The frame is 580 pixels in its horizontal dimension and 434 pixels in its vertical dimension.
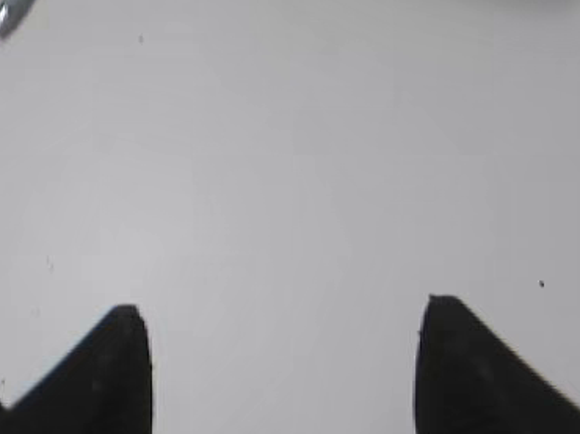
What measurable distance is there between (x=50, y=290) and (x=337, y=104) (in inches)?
6.64

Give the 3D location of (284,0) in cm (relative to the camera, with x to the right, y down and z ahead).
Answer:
(-0.3, -12.1, 42.7)

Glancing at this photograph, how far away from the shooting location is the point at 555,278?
0.361 meters

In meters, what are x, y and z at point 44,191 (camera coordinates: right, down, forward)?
(-0.116, -0.012, 0.367)

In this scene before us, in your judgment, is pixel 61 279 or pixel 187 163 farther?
pixel 187 163

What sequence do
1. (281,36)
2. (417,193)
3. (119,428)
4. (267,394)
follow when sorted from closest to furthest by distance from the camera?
(119,428) < (267,394) < (417,193) < (281,36)

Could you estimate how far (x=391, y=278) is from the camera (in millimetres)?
356

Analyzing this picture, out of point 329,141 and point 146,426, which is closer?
point 146,426

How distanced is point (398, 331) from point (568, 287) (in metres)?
0.084

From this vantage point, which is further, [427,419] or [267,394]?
[267,394]

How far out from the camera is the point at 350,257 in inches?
14.16

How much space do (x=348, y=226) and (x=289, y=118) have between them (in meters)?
0.067

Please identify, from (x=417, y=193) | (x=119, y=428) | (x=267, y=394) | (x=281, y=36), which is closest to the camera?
(x=119, y=428)

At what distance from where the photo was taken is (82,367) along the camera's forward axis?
0.096 meters

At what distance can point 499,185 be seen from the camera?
1.254ft

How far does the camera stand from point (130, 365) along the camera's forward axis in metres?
0.104

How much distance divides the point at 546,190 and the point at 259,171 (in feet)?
0.469

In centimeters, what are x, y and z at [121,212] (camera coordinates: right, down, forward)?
(-8.0, -0.2, 36.4)

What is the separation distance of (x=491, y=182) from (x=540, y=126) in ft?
0.150

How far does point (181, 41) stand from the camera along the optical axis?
1.347 feet

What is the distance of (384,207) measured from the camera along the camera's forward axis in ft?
1.222

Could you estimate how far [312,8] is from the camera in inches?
16.78

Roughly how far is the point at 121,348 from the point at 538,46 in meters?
0.376
